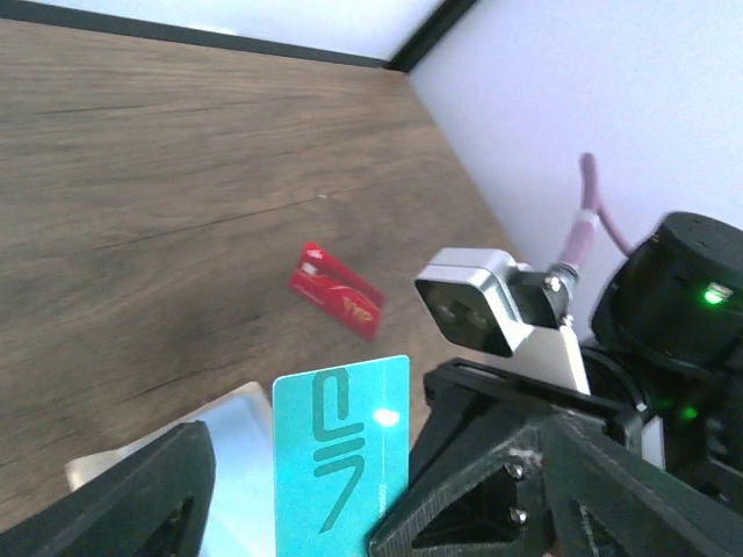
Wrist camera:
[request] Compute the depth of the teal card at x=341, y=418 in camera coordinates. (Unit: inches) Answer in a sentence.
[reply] In this image, the depth of the teal card at x=341, y=418 is roughly 6.0 inches.
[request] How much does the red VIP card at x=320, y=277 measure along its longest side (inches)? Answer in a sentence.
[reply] Judging from the image, the red VIP card at x=320, y=277 is about 3.4 inches long.
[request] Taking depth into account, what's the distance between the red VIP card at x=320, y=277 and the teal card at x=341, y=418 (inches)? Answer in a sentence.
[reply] In the real scene, the red VIP card at x=320, y=277 and the teal card at x=341, y=418 are separated by 8.9 inches, point to point.
